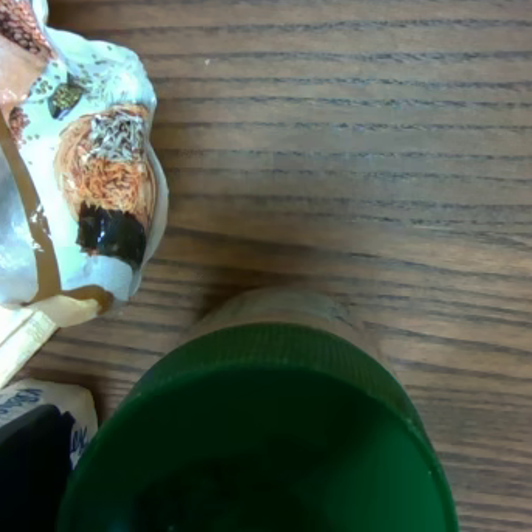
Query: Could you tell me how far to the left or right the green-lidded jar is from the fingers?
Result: Roughly 0.9 centimetres left for the green-lidded jar.
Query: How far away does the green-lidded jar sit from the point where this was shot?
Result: Approximately 7.9 centimetres.
